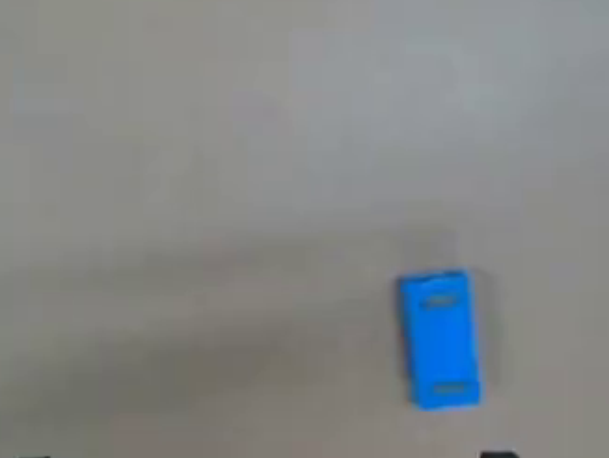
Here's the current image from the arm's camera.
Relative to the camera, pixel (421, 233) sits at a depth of 60.8 cm.
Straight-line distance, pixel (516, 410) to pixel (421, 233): 17.4 cm.
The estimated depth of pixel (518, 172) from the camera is 60.0 cm.
